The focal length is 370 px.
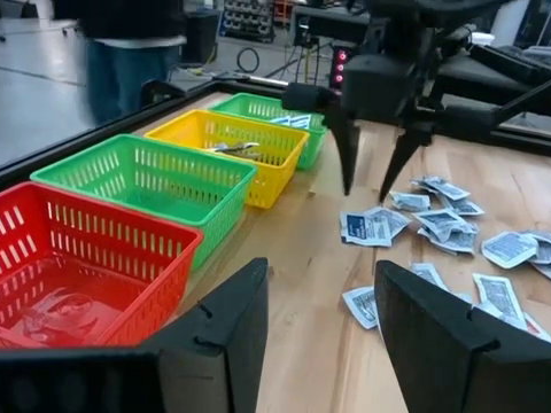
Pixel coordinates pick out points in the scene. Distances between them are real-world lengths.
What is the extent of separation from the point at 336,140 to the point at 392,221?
0.108 m

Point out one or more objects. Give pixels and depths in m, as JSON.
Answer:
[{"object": "packets", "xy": [443, 218], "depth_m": 0.389}]

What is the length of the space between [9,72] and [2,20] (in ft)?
6.894

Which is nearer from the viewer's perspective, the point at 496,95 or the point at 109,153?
the point at 109,153

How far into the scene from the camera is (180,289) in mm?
258

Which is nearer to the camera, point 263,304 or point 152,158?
point 263,304

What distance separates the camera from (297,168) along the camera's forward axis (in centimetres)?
48.8

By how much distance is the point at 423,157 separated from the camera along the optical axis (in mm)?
577

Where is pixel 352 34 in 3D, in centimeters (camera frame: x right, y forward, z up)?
(23.1, 109.4, 51.0)

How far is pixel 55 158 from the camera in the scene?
1.408 feet

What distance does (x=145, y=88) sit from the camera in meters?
0.659

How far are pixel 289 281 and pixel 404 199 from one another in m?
0.213

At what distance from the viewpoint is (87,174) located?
1.149 ft

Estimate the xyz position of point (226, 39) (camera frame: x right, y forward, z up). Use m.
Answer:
(-0.696, 5.379, 2.403)

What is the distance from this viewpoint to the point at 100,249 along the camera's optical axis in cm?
29.1

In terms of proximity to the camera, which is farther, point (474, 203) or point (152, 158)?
point (474, 203)

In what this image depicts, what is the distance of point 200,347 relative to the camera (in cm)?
5.9

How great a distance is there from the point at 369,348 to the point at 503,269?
0.599 ft
